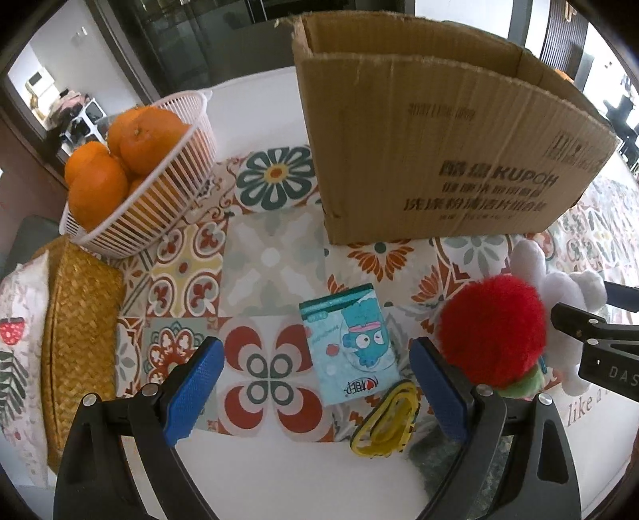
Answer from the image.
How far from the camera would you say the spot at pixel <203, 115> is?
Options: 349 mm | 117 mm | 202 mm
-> 202 mm
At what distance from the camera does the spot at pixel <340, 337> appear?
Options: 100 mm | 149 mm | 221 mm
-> 149 mm
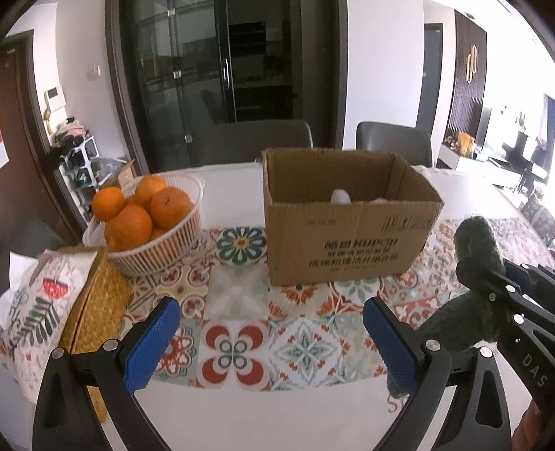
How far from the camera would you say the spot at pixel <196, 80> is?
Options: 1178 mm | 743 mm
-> 1178 mm
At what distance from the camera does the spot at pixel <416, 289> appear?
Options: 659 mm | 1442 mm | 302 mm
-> 302 mm
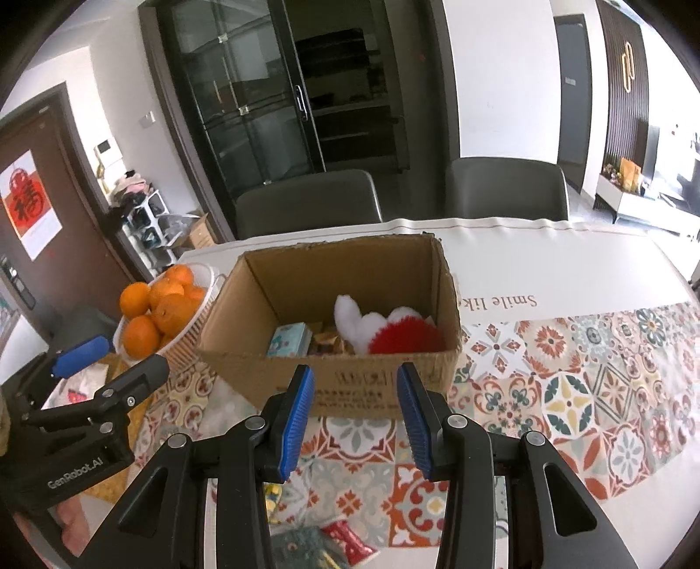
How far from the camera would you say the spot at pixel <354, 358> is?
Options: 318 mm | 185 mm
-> 185 mm
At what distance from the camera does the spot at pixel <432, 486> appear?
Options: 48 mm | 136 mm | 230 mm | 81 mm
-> 230 mm
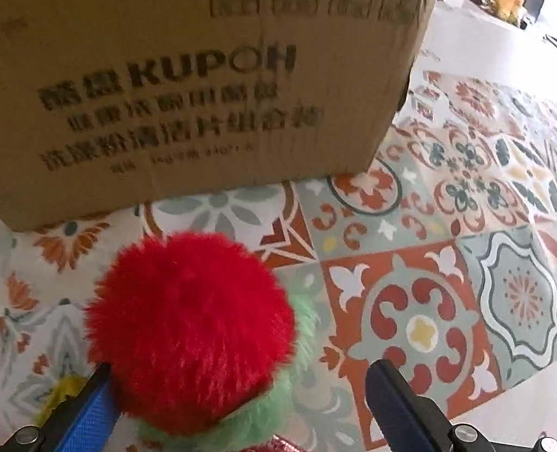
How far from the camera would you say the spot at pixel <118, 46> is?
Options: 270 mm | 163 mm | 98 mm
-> 98 mm
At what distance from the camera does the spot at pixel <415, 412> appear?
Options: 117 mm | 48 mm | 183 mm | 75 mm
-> 75 mm
